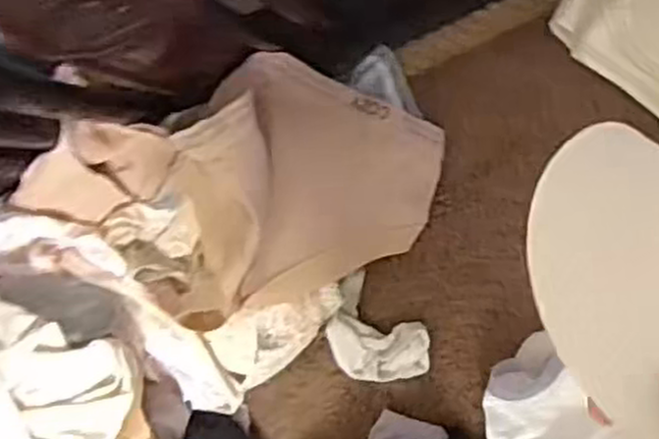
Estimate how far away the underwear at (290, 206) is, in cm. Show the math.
Edges: (172, 175), (441, 175)
Real span ≈ 21.4 cm
Span in the image = 441 - 172 = 269 px
Focal length ≈ 770 px
Depth = focal length * real span / span in the image = 770 * 21.4 / 269 = 61.3 cm
